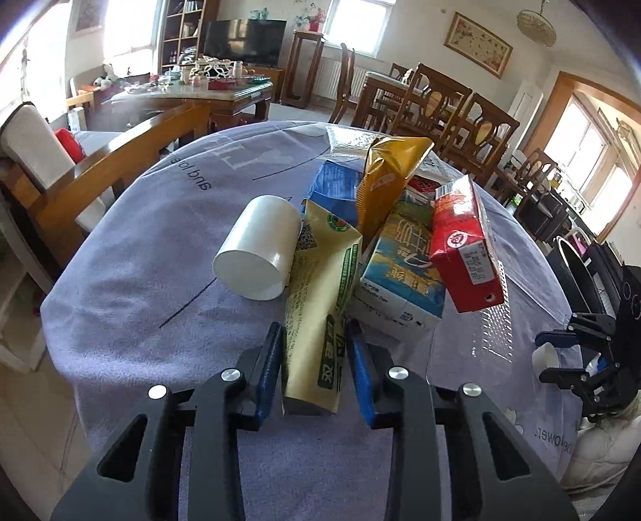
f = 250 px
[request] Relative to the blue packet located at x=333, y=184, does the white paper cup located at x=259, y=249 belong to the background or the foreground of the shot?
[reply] the foreground
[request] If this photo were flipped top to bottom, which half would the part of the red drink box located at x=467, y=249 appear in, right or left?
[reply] right
